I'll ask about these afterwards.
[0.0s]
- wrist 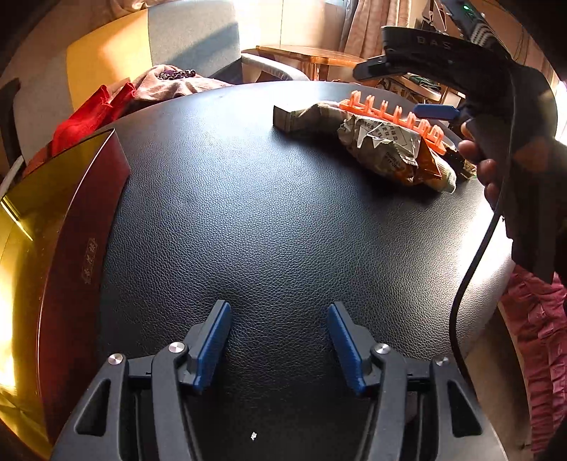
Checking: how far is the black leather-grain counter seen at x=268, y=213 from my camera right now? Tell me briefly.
Roughly 17.3cm.
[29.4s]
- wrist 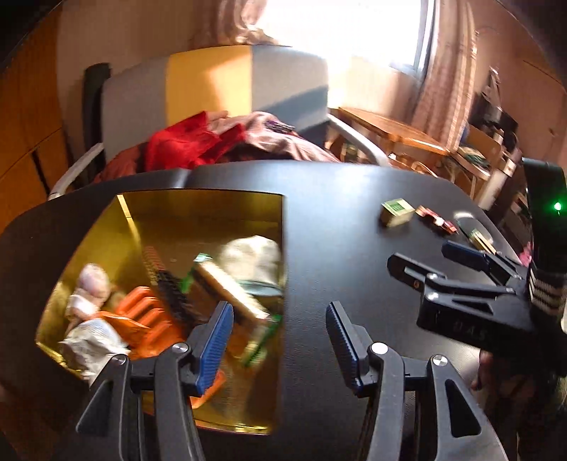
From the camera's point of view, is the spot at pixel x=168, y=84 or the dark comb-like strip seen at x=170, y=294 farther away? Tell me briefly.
The spot at pixel x=168, y=84 is more distant.
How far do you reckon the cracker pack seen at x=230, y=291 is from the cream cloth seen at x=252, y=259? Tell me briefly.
Estimated: 4.8cm.
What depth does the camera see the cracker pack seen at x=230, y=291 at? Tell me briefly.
The camera is 18.3cm from the cracker pack seen at x=230, y=291.
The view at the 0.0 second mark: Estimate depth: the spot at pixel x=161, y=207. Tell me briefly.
Around 16.9cm.
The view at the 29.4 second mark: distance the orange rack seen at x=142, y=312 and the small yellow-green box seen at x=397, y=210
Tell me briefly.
About 40.6cm.
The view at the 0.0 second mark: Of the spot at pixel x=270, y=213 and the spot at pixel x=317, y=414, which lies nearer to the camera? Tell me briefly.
Going with the spot at pixel x=317, y=414.
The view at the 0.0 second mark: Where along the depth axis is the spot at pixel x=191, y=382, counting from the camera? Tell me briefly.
It's about 6.2cm away.
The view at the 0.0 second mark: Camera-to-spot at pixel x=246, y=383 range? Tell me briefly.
It's about 10.6cm away.
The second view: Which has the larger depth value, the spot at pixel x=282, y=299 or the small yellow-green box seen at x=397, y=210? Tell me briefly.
The small yellow-green box seen at x=397, y=210 is more distant.
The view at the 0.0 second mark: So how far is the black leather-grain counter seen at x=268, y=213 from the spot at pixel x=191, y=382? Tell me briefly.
Just about 13.6cm.
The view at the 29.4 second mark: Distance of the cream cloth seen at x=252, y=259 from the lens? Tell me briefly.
22.1cm or so.
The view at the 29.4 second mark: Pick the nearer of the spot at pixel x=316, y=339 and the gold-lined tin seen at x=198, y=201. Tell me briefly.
the spot at pixel x=316, y=339
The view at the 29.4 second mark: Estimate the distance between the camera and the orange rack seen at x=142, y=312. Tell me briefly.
Its depth is about 17.8cm.
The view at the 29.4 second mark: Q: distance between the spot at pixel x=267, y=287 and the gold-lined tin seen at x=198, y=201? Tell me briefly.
I get 17.6cm.
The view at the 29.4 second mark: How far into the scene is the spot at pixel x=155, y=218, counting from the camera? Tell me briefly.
Roughly 31.5cm.
